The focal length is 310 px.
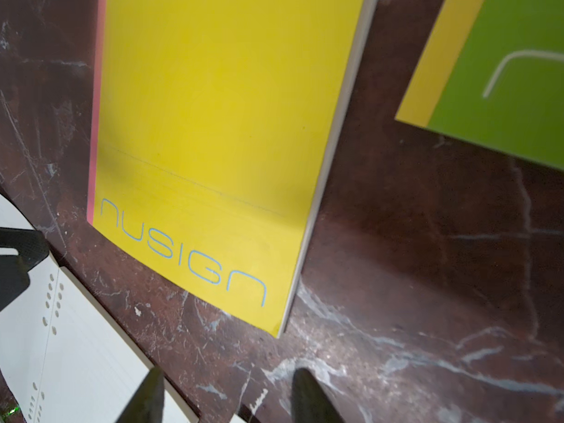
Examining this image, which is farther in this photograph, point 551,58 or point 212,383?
point 212,383

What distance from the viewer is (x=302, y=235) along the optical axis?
13.6 cm

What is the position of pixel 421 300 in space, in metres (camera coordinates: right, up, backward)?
(0.049, -0.030, -0.125)

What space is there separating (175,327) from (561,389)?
164 mm

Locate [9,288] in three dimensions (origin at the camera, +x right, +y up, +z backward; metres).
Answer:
(-0.118, -0.031, -0.117)

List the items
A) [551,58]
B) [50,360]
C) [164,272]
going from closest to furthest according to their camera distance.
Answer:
[551,58] → [164,272] → [50,360]

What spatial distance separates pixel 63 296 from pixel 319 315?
20.8 cm

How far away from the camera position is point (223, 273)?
157 millimetres

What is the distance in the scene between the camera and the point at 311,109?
12.4 centimetres

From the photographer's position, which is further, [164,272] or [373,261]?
[164,272]

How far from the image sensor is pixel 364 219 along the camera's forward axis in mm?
127

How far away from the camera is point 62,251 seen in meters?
0.221

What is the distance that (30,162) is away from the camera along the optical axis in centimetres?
22.0

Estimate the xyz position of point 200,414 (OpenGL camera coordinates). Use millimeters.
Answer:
(-50, -115, -185)

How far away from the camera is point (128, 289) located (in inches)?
7.68

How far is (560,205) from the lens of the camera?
10.6cm

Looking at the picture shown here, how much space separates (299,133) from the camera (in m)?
0.127

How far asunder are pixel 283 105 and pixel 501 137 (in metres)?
0.070

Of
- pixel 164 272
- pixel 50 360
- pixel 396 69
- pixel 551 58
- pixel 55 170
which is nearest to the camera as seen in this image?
pixel 551 58

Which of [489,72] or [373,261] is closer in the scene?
[489,72]

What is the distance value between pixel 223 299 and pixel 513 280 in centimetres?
11.5

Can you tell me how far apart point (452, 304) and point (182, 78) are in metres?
0.143

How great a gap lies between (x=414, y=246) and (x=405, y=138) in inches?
1.42
